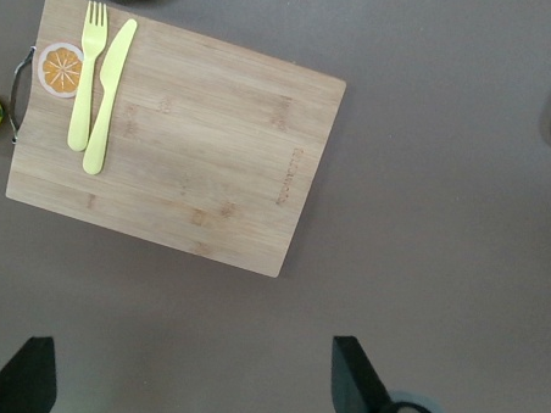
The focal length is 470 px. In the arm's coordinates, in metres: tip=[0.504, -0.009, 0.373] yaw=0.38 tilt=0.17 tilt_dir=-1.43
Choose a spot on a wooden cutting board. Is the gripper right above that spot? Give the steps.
Wooden cutting board: at (218, 132)
Where the gripper would land: (228, 140)
Offset right in the picture ≈ -0.011 m
Offset up in the picture ≈ 0.009 m
Picture right, in the arm's axes = (cos(yaw), sin(yaw)) = (cos(0.38), sin(0.38)) = (0.929, 0.371)
Picture up, in the arm's axes = (-sin(yaw), cos(yaw)) = (-0.371, 0.929)
Move = offset right * picture right + offset up * picture up = -0.011 * (0.929, 0.371) + 0.009 * (-0.371, 0.929) = (-0.014, 0.004) m
Goal = tip + move = (0.504, -0.009) + (-0.014, 0.004) = (0.490, -0.005) m
Length of the move = sqrt((-0.014)^2 + 0.004^2) = 0.015 m
Lined up (within 0.02 m)? 0.015 < 0.02, so yes
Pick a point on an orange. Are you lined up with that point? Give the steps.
Orange: at (59, 66)
Where the gripper would land: (228, 140)
Offset right in the picture ≈ -0.179 m
Offset up in the picture ≈ 0.082 m
Picture right, in the arm's axes = (cos(yaw), sin(yaw)) = (cos(0.38), sin(0.38)) = (0.929, 0.371)
Picture up, in the arm's axes = (-sin(yaw), cos(yaw)) = (-0.371, 0.929)
Move = offset right * picture right + offset up * picture up = -0.179 * (0.929, 0.371) + 0.082 * (-0.371, 0.929) = (-0.197, 0.010) m
Goal = tip + move = (0.504, -0.009) + (-0.197, 0.010) = (0.307, 0.001) m
Length of the move = sqrt((-0.197)^2 + 0.010^2) = 0.197 m
Lined up (within 0.02 m)? 0.197 >= 0.02, so no
